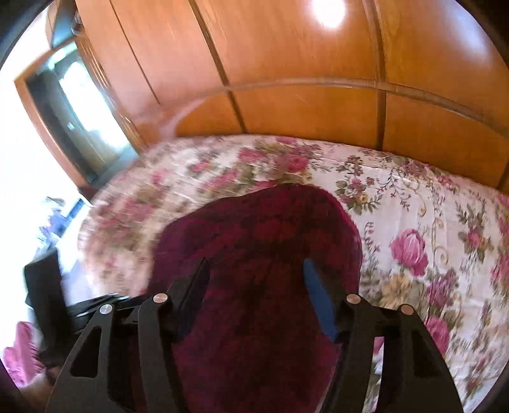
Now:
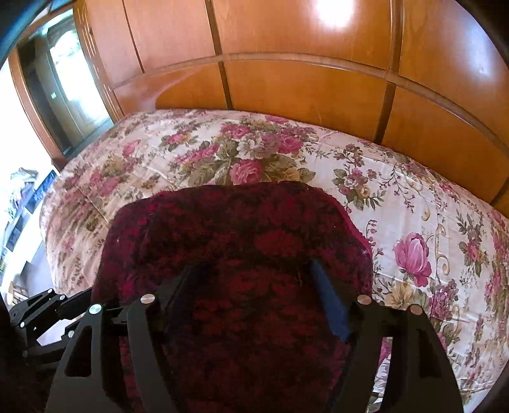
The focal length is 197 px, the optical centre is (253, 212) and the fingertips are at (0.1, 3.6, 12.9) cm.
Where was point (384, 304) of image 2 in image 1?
[380, 296]
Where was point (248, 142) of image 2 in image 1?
[262, 165]
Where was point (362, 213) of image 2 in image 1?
[360, 217]
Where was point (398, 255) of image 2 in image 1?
[394, 250]
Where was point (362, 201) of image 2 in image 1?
[360, 206]
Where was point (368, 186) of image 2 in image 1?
[366, 192]
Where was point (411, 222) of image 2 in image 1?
[407, 219]
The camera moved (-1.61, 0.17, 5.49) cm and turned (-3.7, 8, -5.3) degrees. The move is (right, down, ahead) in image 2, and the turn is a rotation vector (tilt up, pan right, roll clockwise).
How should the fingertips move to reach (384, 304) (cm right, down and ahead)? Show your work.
In image 1: (380, 296)
Lens distortion: too large to triangulate
Depth by eye ≈ 14.8 cm
Right of the camera ≈ 13.1 cm
Down from the camera ≈ 9.2 cm
Offset = (right, down, depth) − fingertips = (13.1, 9.2, 14.8) − (0.1, 3.6, 12.9) = (13.0, 5.6, 1.9) cm
Would the fingertips close on that exact spot? no
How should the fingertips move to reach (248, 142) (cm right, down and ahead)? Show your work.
In image 1: (262, 165)
Lens distortion: small
Corrected for the turn = (262, 165) rotated by (3.7, -8, 5.3) degrees = (239, 151)
Disparity in x = 239 − 248 = -9 px, too small to triangulate
Depth by eye ≈ 32.2 cm
Right of the camera ≈ -0.8 cm
Down from the camera ≈ -12.1 cm
Offset = (right, down, depth) − fingertips = (-0.8, -12.1, 32.2) − (0.1, 3.6, 12.9) = (-0.9, -15.7, 19.3) cm
Would the fingertips close on that exact spot? no
